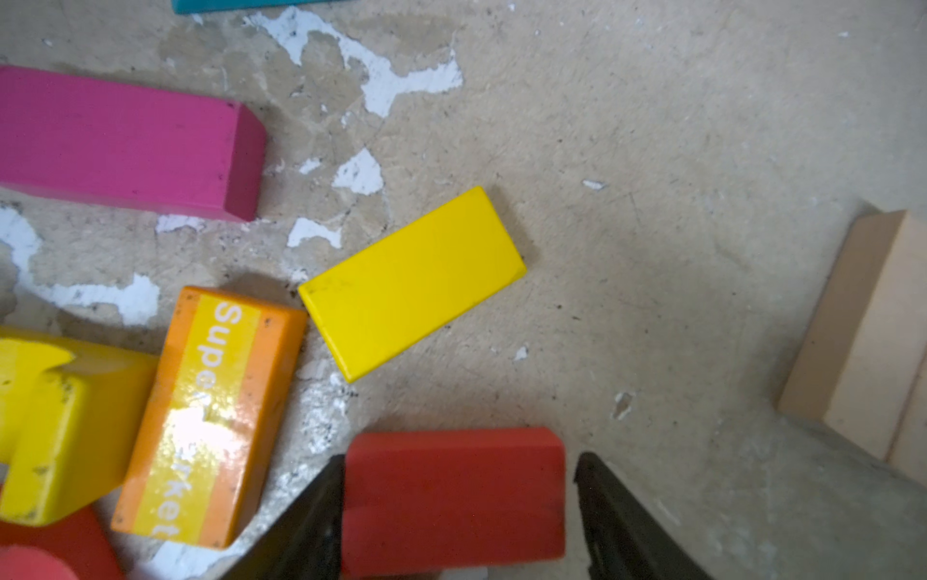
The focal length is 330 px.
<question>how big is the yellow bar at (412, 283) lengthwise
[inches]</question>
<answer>~2.3 in</answer>
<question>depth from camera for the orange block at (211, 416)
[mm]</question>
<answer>~83 mm</answer>
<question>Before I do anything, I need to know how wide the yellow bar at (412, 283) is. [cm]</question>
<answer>~2.8 cm</answer>
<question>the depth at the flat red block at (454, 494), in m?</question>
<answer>~0.087 m</answer>
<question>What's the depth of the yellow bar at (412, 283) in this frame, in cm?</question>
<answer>~9.0 cm</answer>
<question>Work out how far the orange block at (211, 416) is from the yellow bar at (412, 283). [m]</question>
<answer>~0.060 m</answer>
